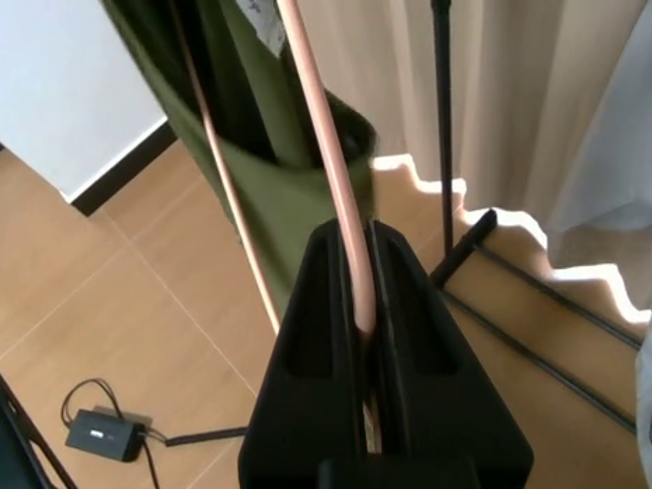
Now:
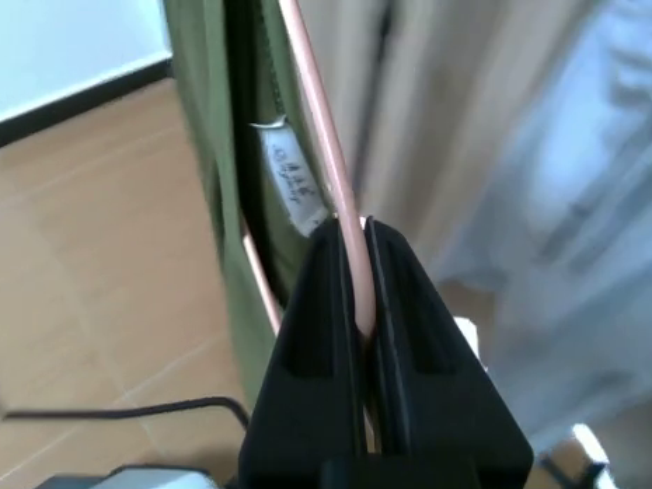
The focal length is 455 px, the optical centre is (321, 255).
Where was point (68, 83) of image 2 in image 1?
[144, 125]
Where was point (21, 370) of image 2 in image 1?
[171, 399]
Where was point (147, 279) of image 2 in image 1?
[258, 291]
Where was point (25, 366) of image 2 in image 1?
[173, 394]
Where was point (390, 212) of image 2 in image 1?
[487, 164]
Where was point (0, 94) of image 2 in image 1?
[93, 154]
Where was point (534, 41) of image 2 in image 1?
out of view
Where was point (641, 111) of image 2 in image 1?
out of view
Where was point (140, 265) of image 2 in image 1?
[249, 279]
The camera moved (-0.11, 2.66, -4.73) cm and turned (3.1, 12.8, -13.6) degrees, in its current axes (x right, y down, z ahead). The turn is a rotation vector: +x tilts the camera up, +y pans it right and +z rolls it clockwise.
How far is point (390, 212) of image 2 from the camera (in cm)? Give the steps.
Match in image 1: (487, 164)
Lens distortion: small
With the camera's turn undone = (487, 164) rotated by (-3.1, -12.8, 13.6) degrees = (391, 221)
Shift in y = 221 - 212 = 9 px, too small to triangulate
Estimated depth ~ 119.5 cm
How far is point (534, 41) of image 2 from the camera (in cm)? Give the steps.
Match in image 1: out of view, so can't triangulate
Estimated depth ~ 52.7 cm
